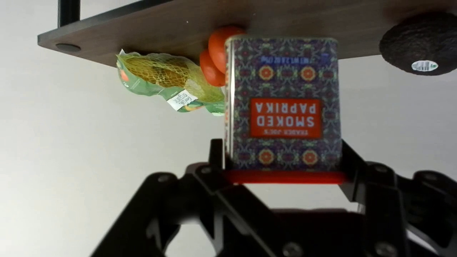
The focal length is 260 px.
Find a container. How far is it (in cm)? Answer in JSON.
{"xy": [284, 85], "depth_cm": 13.9}
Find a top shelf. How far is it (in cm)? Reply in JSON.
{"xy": [164, 28], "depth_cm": 33.6}
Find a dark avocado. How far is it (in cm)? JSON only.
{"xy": [421, 42], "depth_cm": 28.3}
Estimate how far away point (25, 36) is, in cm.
114.4
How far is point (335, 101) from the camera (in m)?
0.14
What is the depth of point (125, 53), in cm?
42.5
